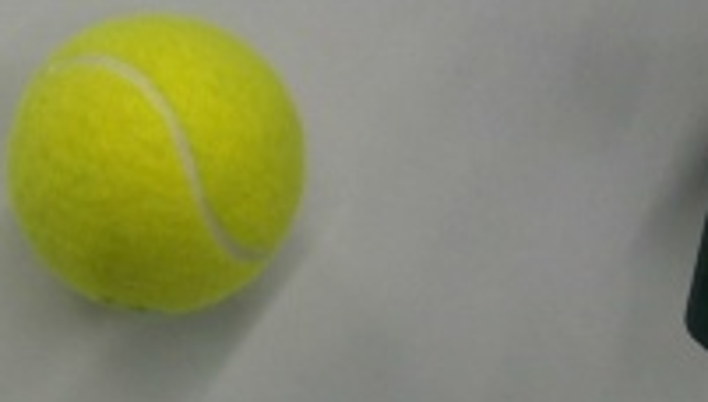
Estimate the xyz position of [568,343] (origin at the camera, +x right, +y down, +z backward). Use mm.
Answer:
(60, 41, -234)

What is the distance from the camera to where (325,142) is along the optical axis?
23.2cm

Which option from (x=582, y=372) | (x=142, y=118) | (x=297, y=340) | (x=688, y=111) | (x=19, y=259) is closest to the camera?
(x=142, y=118)

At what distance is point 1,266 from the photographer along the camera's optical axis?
17.9cm

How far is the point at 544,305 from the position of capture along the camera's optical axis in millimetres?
237

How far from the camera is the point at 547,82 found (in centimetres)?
27.6

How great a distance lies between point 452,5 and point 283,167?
142 millimetres

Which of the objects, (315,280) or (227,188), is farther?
(315,280)

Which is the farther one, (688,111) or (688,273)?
(688,111)

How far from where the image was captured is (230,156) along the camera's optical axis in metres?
0.146

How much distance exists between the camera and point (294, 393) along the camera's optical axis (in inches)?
7.71

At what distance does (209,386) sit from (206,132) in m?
0.074

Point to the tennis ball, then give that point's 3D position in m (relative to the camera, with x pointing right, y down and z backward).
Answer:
(160, 163), at (-0.036, -0.007, -0.140)

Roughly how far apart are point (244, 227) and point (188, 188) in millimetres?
15

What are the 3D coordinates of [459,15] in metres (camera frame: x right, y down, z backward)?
(0.036, -0.065, -0.274)

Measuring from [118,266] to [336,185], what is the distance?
9.3 cm

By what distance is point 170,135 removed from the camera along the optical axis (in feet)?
0.460

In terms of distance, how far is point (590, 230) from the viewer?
256mm
